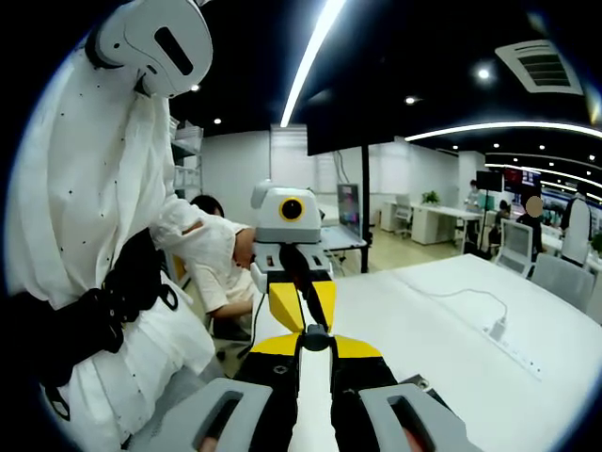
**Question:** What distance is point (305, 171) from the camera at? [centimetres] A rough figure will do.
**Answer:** 450

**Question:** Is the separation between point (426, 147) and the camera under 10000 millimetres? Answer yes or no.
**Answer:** yes

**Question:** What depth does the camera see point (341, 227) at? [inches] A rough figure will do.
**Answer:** 41

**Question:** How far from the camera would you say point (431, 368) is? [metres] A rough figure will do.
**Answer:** 0.30

